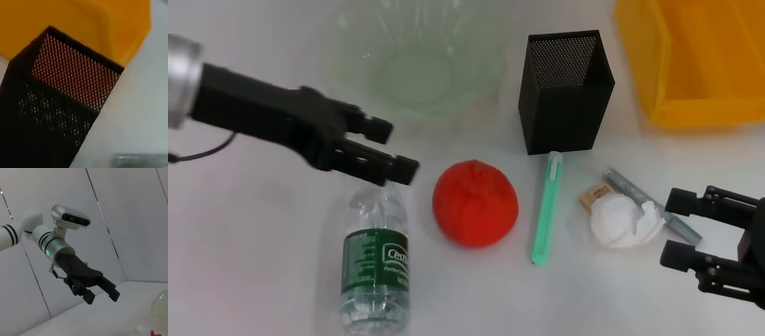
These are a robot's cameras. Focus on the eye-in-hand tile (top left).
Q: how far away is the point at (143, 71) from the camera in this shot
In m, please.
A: 0.582 m
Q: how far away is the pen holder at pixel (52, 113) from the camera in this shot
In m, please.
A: 0.319 m
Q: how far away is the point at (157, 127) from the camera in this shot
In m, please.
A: 0.504 m
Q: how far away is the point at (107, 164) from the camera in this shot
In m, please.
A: 0.428 m
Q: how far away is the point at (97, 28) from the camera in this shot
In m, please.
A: 0.423 m
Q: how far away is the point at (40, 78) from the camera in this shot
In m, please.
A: 0.391 m
